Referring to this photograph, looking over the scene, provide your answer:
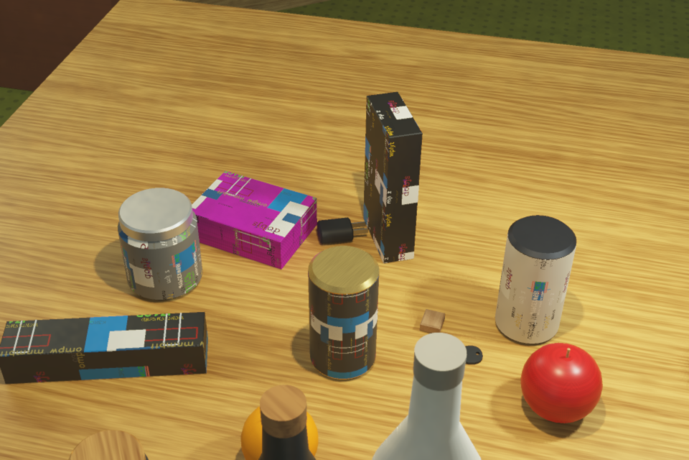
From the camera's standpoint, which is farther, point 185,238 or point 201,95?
point 201,95

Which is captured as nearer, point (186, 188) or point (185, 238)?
point (185, 238)

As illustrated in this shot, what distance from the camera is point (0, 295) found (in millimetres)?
1013

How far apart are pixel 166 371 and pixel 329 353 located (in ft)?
0.54

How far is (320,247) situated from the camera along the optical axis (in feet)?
3.54

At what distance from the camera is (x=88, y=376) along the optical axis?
0.92 metres

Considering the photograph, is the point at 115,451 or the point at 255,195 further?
the point at 255,195

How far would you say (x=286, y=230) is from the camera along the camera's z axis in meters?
1.04

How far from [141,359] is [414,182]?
0.33 m

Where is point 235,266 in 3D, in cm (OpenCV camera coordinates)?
(-12.1, 4.0, 105.2)

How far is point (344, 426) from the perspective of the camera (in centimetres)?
87.9

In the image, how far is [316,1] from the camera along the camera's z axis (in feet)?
10.76

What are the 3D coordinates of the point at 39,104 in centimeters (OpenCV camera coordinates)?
(-42.5, -17.4, 131.2)

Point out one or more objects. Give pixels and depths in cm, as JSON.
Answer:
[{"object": "box", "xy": [104, 347], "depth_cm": 90.0}]

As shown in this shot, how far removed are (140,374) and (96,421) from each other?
0.06 metres

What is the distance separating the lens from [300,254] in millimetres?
1069

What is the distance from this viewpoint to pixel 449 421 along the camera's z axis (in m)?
0.56

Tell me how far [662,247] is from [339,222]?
0.37 meters
